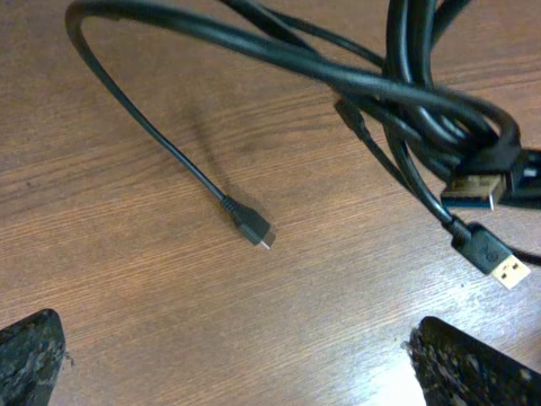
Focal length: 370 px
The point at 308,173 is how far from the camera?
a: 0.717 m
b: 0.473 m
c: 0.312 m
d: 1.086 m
c
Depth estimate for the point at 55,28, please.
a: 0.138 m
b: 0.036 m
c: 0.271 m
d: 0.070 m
c
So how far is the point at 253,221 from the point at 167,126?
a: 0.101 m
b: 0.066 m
a
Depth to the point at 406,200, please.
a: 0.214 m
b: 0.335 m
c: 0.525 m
b
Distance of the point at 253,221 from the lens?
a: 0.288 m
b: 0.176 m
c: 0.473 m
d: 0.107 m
a
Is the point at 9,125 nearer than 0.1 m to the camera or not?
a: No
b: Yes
a
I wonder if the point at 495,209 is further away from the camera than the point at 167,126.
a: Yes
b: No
a
